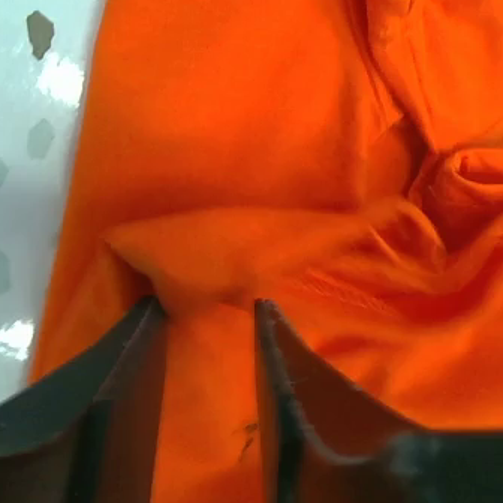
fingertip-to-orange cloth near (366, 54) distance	9.9cm
